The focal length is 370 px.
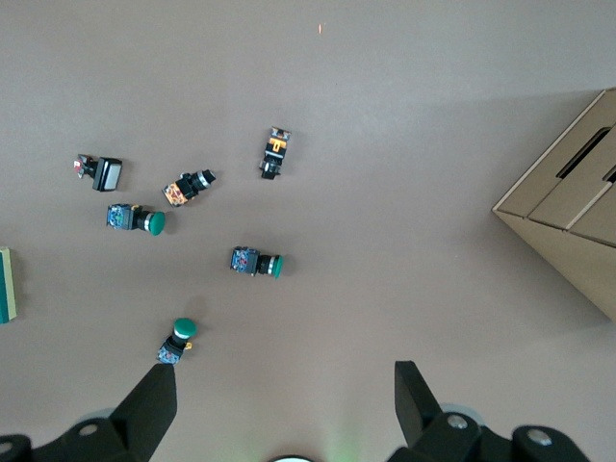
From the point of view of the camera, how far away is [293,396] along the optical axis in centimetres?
66.8

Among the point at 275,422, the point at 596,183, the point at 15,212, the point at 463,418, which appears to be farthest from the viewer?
the point at 275,422

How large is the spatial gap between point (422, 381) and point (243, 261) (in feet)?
1.558

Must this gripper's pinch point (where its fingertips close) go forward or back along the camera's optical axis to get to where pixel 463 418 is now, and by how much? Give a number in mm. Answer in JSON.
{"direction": "back", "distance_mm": 60}

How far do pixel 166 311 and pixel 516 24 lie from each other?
0.704 m

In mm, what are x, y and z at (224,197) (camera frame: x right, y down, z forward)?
(-135, -55, 588)

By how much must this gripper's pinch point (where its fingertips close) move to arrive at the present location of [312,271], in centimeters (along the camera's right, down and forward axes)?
(1.4, 0.5, 45.4)

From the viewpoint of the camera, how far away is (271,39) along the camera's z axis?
53.9 cm

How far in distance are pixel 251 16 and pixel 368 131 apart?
0.236 metres

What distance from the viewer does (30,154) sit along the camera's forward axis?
1.865 ft

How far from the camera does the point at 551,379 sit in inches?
26.38

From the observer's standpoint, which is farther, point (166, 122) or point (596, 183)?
point (166, 122)

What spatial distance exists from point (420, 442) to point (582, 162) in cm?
53.1

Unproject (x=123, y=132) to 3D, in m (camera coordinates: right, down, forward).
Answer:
(-0.284, -0.153, 0.563)

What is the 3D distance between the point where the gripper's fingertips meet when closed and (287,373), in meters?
0.530

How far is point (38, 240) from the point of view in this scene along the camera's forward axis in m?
0.598

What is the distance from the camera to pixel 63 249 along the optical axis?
0.602m

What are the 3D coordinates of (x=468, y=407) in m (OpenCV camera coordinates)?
(0.290, 0.322, 0.679)

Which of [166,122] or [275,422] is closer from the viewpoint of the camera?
[166,122]

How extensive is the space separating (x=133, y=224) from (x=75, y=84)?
0.223 m

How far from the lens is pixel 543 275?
2.054ft

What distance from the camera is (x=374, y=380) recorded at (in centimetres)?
66.4

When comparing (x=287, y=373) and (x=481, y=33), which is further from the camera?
(x=287, y=373)

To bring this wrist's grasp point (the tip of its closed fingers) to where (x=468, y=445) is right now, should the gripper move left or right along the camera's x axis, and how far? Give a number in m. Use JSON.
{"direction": "right", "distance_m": 0.051}

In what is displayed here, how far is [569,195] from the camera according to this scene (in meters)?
0.466

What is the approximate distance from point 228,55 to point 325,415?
24.69 inches

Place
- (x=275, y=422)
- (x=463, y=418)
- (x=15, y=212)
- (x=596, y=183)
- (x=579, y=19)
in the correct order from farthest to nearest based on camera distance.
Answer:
(x=275, y=422) > (x=15, y=212) > (x=579, y=19) > (x=596, y=183) > (x=463, y=418)
